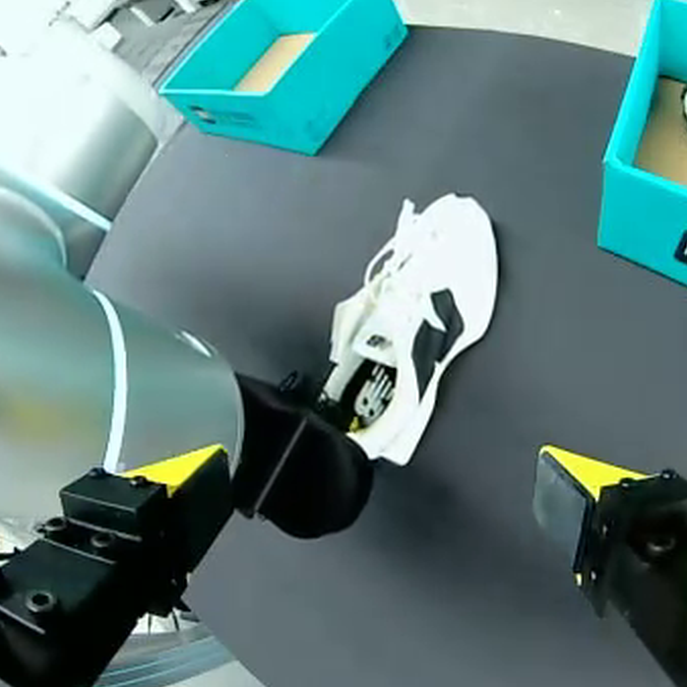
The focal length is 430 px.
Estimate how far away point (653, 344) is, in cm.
35.5
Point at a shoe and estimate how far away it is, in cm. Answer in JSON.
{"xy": [423, 305], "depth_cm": 38.6}
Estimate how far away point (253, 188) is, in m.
0.65
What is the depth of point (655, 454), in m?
0.32
